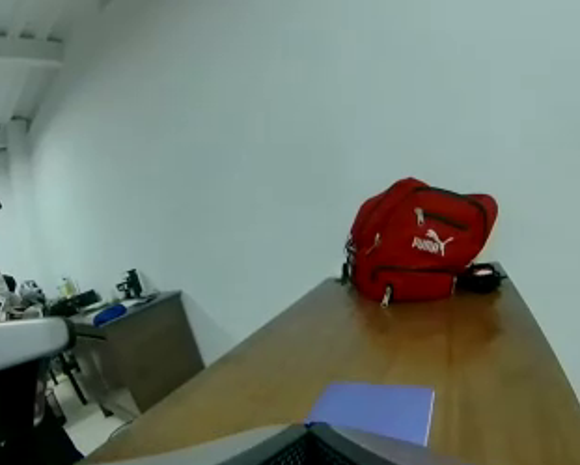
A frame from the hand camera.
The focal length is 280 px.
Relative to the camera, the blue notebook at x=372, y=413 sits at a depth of 28 cm.
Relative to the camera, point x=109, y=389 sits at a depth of 136 cm.
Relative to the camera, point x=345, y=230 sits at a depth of 98 cm.
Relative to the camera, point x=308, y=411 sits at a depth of 32 cm.
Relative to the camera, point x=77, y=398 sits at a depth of 199 cm.
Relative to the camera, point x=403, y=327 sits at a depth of 49 cm.
